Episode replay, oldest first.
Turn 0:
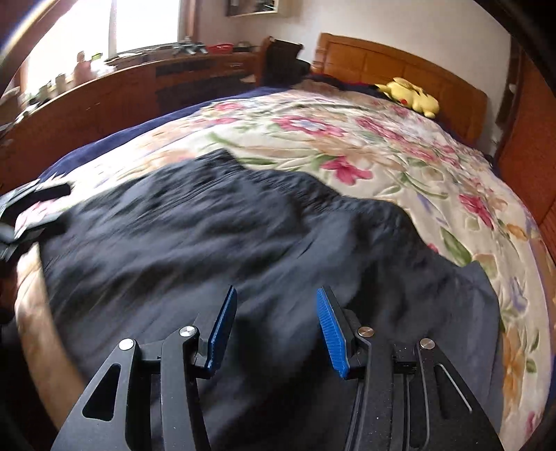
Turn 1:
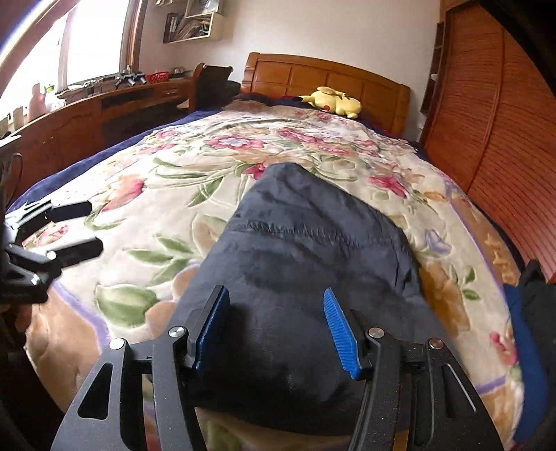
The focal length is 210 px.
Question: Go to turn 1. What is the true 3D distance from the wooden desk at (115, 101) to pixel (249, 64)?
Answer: Approximately 1204 millimetres.

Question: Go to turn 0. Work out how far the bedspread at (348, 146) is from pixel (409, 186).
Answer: It's about 173 millimetres.

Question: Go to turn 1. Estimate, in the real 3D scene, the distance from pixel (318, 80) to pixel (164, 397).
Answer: Around 1964 millimetres, point to point.

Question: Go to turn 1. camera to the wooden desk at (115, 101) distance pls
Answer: 864 millimetres.

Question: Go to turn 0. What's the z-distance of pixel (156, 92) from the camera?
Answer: About 853 millimetres from the camera.

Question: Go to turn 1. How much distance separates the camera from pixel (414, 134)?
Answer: Looks like 1478 millimetres.

